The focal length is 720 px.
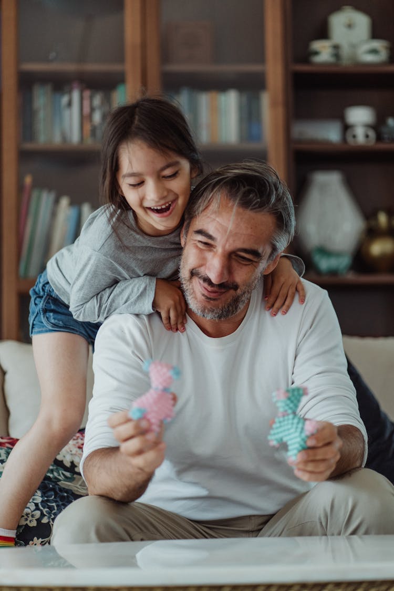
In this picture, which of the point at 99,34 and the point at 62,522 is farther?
the point at 99,34

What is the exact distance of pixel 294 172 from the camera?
3.05 meters

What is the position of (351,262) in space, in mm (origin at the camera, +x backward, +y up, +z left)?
(-2994, 137, -640)

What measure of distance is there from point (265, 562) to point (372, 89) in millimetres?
2694

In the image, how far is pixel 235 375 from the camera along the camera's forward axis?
1439 mm

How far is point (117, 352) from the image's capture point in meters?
1.40

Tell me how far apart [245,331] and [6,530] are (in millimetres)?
670

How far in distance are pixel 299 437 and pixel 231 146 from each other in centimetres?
200

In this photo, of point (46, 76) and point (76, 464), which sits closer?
point (76, 464)

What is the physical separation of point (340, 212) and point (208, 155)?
1.97 ft

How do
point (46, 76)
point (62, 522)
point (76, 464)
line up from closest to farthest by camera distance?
point (62, 522) → point (76, 464) → point (46, 76)

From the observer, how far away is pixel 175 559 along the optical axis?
942 mm

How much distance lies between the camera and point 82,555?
979 mm

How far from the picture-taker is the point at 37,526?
5.27 feet

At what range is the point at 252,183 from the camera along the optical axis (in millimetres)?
1478

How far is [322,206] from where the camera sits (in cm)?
299

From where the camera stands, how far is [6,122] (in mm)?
2799

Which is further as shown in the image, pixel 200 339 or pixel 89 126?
pixel 89 126

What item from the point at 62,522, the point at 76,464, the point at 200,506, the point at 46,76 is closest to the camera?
the point at 62,522

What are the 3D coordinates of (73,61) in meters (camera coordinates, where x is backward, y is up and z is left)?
(-2.86, 0.93, 0.49)

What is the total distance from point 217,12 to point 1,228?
1.23m

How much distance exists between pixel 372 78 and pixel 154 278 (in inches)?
76.9

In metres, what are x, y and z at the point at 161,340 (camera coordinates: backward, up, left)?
(-1.46, -0.09, 0.07)
